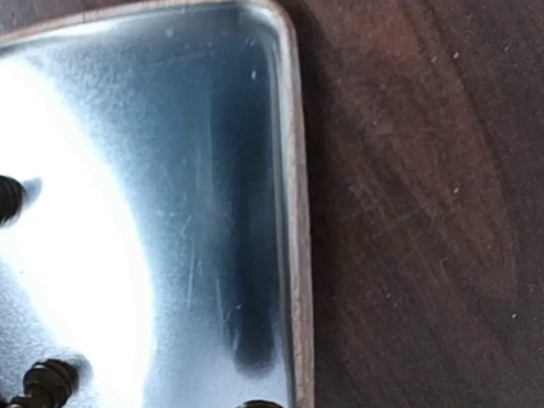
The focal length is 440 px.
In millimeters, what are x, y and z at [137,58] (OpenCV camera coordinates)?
(-32, -36, 100)

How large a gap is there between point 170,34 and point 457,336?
117 millimetres

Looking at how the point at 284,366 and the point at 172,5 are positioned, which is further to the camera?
the point at 284,366

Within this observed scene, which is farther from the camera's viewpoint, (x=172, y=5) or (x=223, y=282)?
(x=223, y=282)

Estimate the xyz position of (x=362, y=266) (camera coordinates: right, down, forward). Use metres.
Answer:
(0.024, 0.017, 0.115)

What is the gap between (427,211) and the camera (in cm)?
11.3

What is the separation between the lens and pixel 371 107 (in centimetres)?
10.7

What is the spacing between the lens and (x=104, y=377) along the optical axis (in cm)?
11.7

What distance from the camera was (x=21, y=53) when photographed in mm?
97

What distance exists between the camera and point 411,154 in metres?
0.11

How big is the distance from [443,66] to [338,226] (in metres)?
0.05

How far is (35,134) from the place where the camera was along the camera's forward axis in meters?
0.10

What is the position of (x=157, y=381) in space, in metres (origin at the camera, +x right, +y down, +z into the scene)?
(-0.033, 0.052, 0.117)

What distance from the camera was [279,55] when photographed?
0.10m

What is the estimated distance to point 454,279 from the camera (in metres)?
0.12

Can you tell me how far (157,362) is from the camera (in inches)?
4.57

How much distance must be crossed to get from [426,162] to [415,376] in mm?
65

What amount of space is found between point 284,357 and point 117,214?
0.197 feet

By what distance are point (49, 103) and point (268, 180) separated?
0.06m
